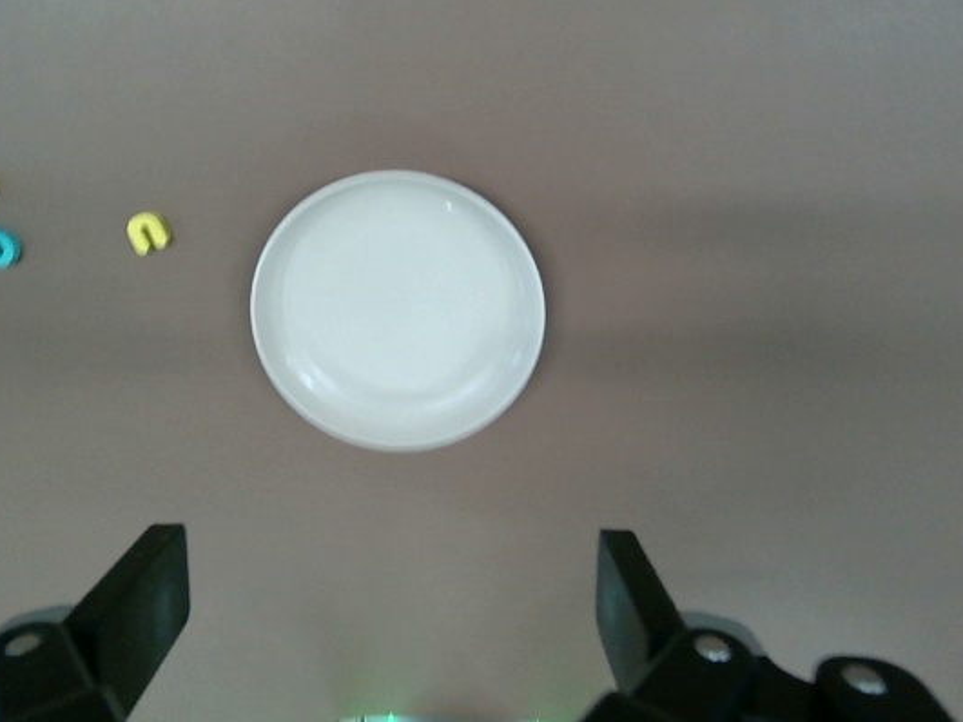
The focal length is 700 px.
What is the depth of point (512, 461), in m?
0.534
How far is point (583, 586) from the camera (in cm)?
56.8
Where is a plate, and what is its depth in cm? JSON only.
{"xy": [398, 303], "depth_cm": 49.1}
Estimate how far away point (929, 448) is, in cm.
52.1
